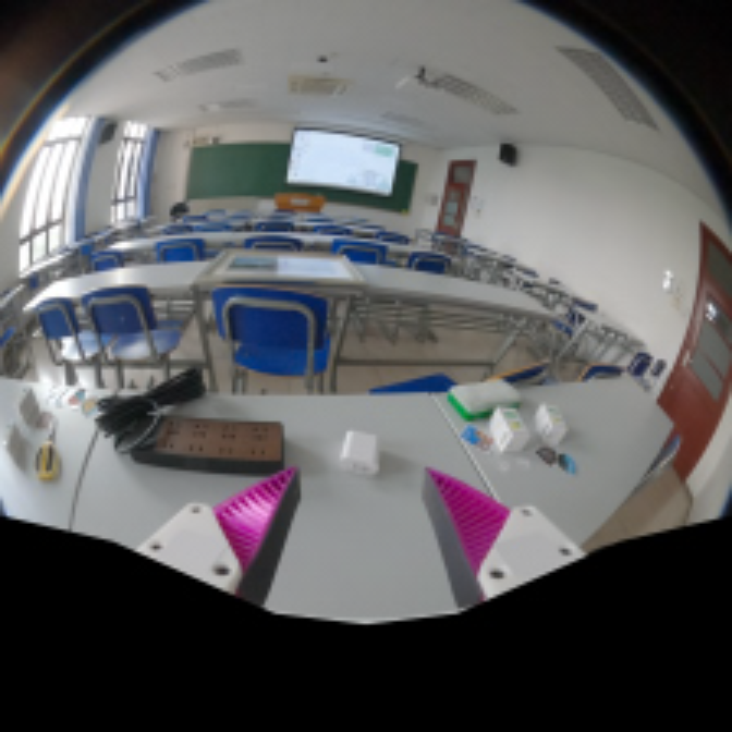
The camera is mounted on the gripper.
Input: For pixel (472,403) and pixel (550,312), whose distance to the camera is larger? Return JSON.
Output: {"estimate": "pixel (550,312)"}
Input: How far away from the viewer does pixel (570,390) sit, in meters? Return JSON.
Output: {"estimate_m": 0.673}
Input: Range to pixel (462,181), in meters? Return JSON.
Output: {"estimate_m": 5.197}
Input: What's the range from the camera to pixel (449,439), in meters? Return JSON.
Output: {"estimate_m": 0.445}
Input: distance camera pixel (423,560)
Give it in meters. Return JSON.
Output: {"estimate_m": 0.262}
